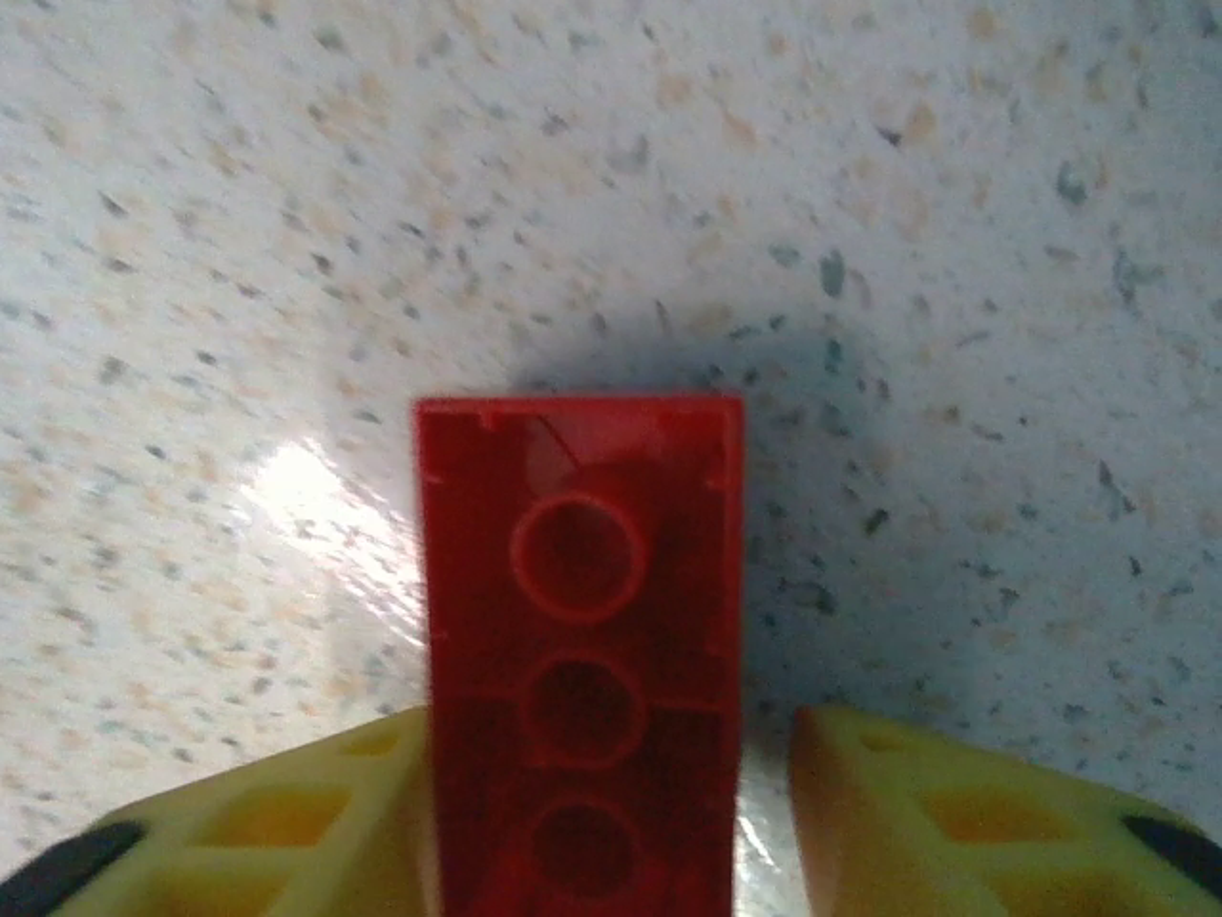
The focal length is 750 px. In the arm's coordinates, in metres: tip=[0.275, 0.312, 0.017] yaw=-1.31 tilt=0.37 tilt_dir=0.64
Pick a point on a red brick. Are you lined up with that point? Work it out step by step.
Red brick: pixel (579, 650)
Spot straight below the gripper: (624, 744)
Error right in the image ≈ -0.003 m
Error up in the image ≈ 0.017 m
Image right, in the arm's axes = (cos(yaw), sin(yaw)) = (cos(-1.31), sin(-1.31)) = (0.258, -0.966)
Image up, in the arm's axes = (-sin(yaw), cos(yaw)) = (0.966, 0.258)
Move = error right * image right + error up * image up = -0.003 * (0.258, -0.966) + 0.017 * (0.966, 0.258) = (0.016, 0.007) m
Target = tip + move = (0.275, 0.312) + (0.016, 0.007) = (0.291, 0.319) m
Length of the move = sqrt(0.016^2 + 0.007^2) = 0.017 m
Lined up (within 0.02 m)? 0.017 < 0.02, so yes
